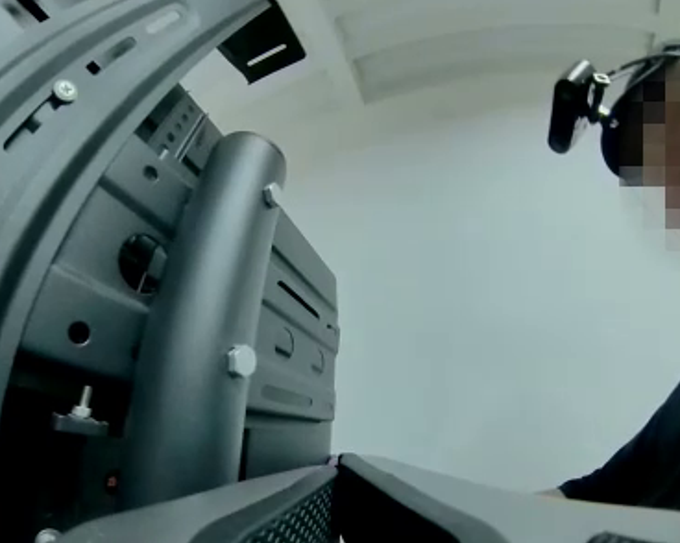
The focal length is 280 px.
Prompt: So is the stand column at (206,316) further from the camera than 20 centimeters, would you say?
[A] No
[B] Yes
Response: [A]

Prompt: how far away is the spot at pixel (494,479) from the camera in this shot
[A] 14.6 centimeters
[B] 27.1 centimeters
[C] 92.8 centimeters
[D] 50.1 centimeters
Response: [D]

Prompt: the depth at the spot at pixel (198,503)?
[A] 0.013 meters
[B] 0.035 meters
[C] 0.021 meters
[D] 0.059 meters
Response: [D]

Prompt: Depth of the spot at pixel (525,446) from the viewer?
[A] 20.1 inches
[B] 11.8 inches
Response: [A]

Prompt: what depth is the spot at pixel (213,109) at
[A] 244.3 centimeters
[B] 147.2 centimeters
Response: [B]

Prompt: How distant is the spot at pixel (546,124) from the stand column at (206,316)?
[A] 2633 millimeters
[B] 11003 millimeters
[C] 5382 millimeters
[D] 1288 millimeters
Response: [D]

